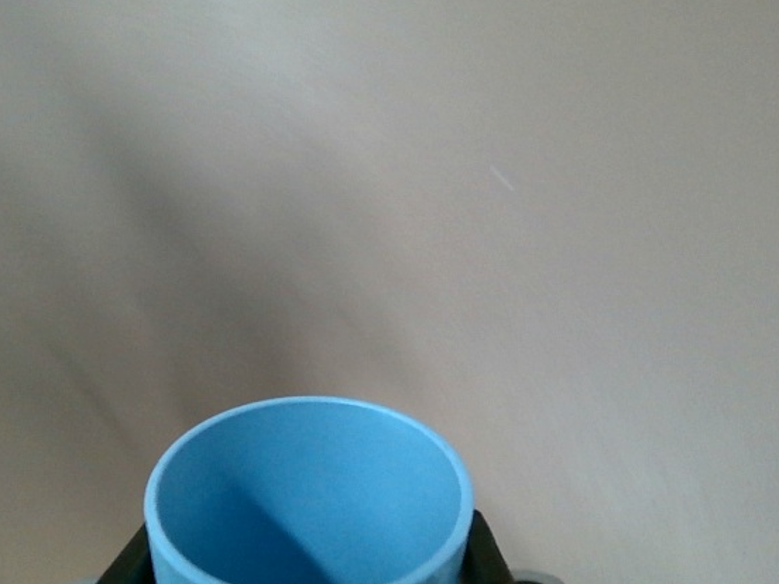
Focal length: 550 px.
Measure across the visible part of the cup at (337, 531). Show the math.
Actual size ≈ 6.9 cm
Edges: (147, 531), (467, 531)
Apparent size = 467 - 147 = 320 px
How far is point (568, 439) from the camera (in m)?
0.282
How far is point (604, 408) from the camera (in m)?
0.278
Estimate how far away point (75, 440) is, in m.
0.326
